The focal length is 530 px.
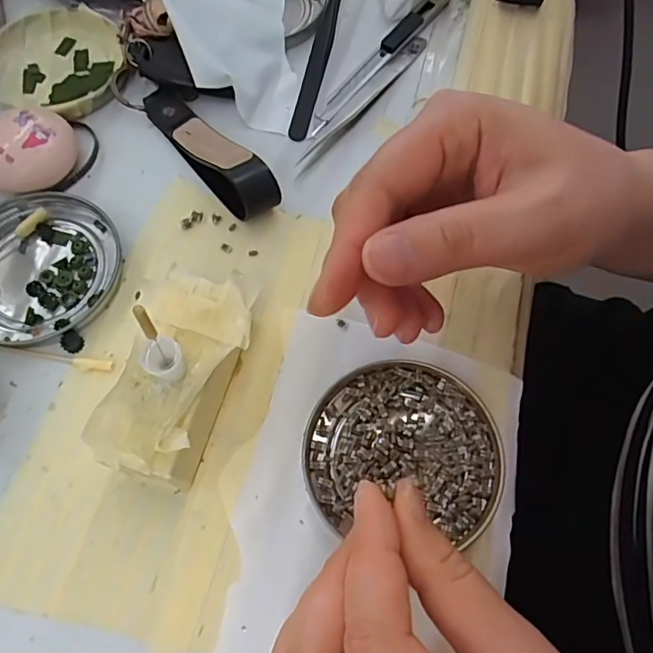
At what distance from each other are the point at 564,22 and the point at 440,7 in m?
0.08

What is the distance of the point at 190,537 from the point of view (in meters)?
0.21

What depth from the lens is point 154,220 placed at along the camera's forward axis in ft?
0.88

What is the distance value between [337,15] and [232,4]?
0.07m

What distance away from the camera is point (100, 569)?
0.683ft

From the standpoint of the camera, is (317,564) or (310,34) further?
(310,34)

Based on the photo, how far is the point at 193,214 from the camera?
265 mm

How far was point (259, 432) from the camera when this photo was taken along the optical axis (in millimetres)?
227

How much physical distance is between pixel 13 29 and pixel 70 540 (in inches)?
11.38

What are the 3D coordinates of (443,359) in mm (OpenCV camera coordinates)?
(53, 15, 239)

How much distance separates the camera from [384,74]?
296 mm

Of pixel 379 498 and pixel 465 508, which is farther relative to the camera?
pixel 465 508

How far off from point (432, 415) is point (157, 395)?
11.2 centimetres

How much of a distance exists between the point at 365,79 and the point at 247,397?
192mm

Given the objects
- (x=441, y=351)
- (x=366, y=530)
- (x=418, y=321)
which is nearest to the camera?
(x=366, y=530)

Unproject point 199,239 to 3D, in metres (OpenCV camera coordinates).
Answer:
(-0.063, -0.044, 0.262)

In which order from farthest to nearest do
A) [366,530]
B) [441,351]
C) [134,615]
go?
[441,351] → [134,615] → [366,530]

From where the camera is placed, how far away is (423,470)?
0.707 feet

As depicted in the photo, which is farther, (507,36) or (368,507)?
(507,36)

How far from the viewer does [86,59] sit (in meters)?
0.31

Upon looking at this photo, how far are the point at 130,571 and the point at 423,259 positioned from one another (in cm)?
16.4

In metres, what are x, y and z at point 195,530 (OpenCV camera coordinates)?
(-0.052, 0.081, 0.214)

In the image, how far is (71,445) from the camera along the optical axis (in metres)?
0.23
